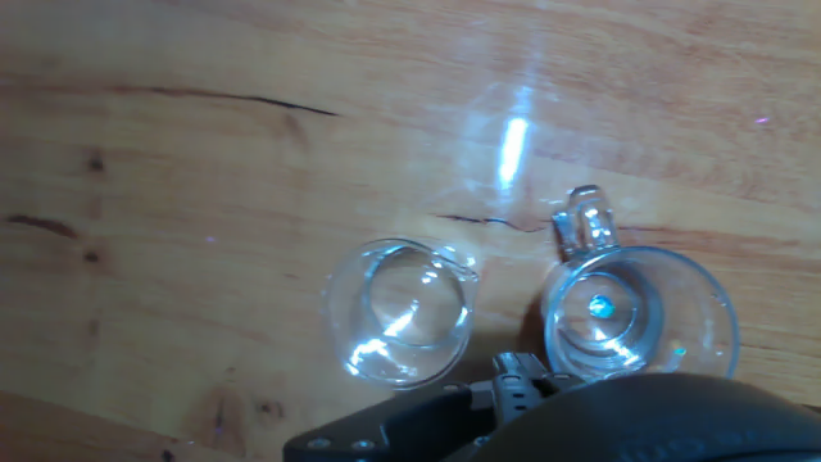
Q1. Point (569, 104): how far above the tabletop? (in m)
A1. 0.000

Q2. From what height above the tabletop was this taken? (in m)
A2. 0.426

